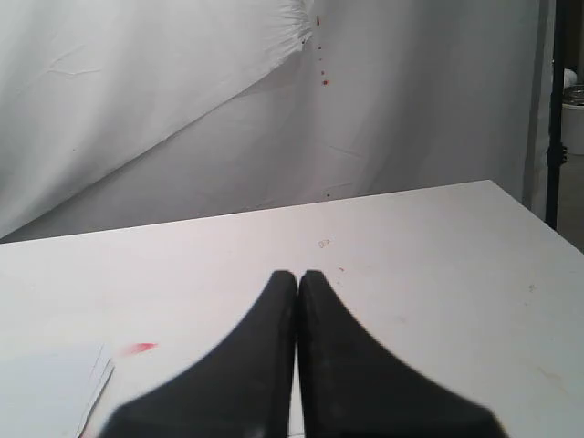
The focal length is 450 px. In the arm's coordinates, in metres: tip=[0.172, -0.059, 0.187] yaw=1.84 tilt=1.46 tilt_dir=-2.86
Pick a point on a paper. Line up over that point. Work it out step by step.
Paper: at (51, 390)
Going straight down, the gripper lands: below the image
Error right in the image ≈ -0.236 m
Error up in the image ≈ 0.193 m
Image right, in the arm's axes = (cos(yaw), sin(yaw)) = (cos(1.84), sin(1.84)) = (-0.266, 0.964)
Image up, in the arm's axes = (-sin(yaw), cos(yaw)) = (-0.964, -0.266)
Move = error right * image right + error up * image up = -0.236 * (-0.266, 0.964) + 0.193 * (-0.964, -0.266) = (-0.123, -0.279) m
Target = tip + move = (0.172, -0.059) + (-0.123, -0.279) = (0.049, -0.338) m
Distance to move = sqrt((-0.123)^2 + (-0.279)^2) = 0.305 m
Lined up before the move (within 0.02 m)? 0.305 >= 0.02, so no
